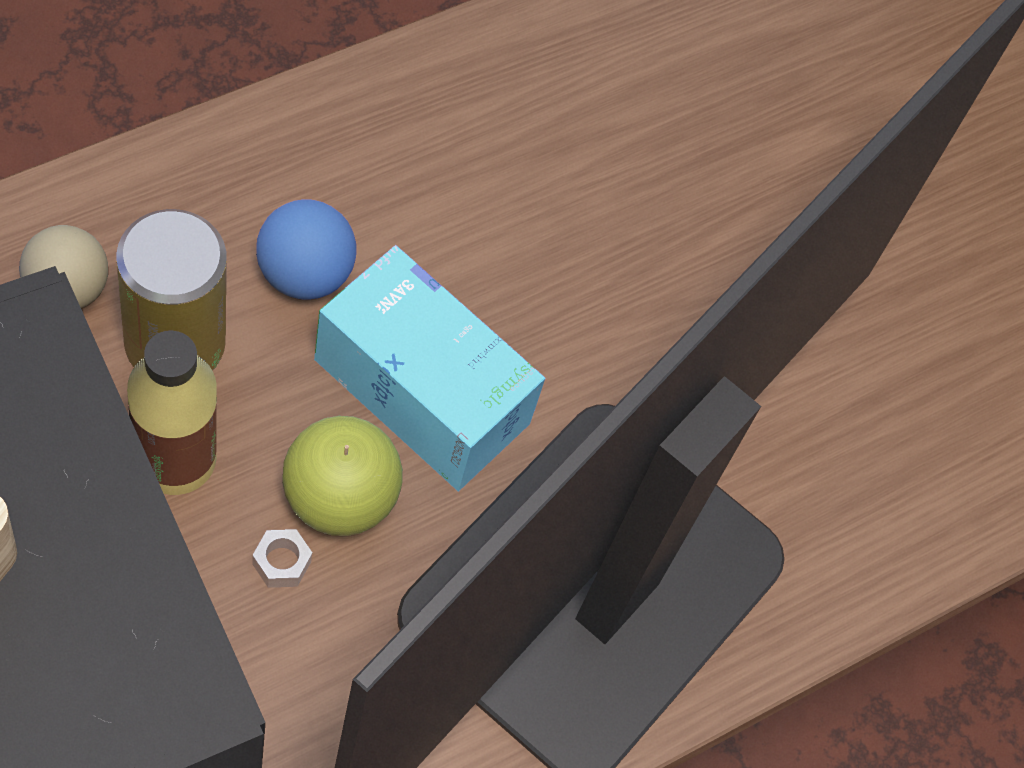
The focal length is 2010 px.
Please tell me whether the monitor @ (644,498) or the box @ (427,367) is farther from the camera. box
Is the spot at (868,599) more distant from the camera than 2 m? no
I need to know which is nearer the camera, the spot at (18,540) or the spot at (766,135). spot at (18,540)
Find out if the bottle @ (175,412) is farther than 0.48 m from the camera yes
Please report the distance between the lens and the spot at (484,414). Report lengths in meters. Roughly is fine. 1.3
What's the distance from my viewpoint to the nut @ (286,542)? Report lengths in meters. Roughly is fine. 1.3
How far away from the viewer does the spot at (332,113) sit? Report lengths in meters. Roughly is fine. 1.4
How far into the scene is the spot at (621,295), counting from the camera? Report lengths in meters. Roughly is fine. 1.4
